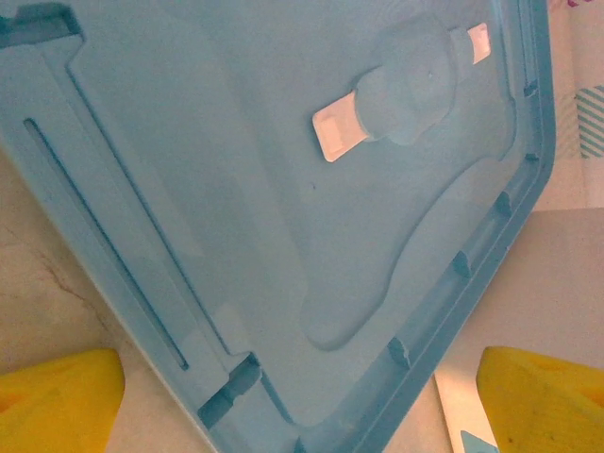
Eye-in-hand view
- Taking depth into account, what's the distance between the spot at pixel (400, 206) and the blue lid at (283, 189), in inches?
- 2.8 in.
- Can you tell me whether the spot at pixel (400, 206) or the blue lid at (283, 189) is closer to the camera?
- The blue lid at (283, 189).
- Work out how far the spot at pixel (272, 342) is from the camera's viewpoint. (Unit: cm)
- 12.7 cm.
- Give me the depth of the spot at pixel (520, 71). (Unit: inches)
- 10.8 in.
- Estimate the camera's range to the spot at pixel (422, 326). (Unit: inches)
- 7.7 in.
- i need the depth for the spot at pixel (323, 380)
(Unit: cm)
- 14.6 cm.
